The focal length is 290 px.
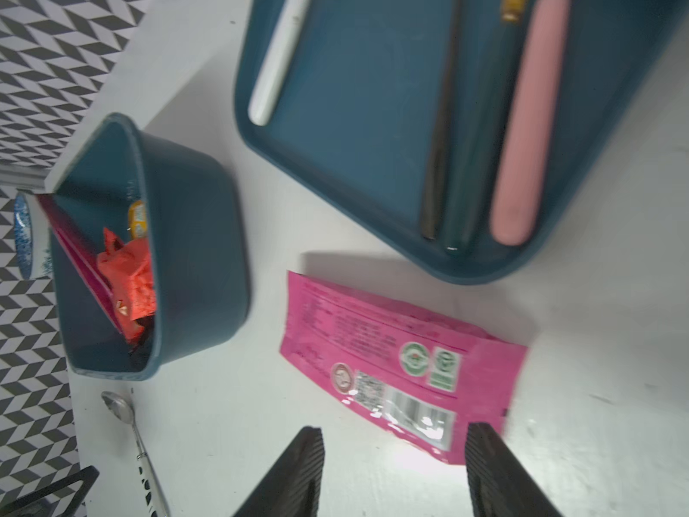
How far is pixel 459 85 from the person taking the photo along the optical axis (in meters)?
0.135

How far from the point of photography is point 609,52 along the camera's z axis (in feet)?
0.330

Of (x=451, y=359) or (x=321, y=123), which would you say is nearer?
(x=451, y=359)

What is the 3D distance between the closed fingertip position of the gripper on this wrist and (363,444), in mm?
91

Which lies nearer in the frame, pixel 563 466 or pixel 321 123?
pixel 563 466

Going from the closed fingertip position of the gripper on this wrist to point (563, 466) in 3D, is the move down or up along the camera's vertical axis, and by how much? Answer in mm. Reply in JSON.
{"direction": "down", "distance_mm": 26}

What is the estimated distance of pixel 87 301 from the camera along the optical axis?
1.057 ft

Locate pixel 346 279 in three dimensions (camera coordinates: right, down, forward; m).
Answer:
(0.002, 0.012, 0.179)

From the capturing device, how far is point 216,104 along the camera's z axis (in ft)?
0.866

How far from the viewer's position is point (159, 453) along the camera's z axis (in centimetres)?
33.8

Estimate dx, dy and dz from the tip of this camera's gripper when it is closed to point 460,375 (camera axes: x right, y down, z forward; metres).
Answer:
(0.037, -0.008, 0.022)

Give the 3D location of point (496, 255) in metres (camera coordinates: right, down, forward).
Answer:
(0.067, -0.001, 0.123)

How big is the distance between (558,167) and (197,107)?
301 millimetres

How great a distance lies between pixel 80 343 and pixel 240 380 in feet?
0.624

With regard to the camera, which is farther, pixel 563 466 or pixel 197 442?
pixel 197 442

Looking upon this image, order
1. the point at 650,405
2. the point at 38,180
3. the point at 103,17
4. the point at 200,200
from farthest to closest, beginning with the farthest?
the point at 38,180, the point at 103,17, the point at 200,200, the point at 650,405

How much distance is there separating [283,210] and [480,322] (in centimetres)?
14.7

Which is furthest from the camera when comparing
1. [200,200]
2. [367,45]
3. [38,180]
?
[38,180]

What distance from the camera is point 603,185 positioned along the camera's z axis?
104 mm

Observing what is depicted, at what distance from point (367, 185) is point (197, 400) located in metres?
0.255

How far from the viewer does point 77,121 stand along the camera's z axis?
528 mm

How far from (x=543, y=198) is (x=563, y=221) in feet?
0.039

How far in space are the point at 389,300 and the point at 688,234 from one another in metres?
0.115

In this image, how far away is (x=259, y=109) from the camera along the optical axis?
0.675 feet

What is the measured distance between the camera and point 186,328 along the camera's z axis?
195mm

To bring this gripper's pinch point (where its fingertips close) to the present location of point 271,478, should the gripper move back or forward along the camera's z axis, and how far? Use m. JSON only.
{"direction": "back", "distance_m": 0.025}

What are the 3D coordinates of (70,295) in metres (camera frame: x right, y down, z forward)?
(-0.281, 0.036, 0.317)
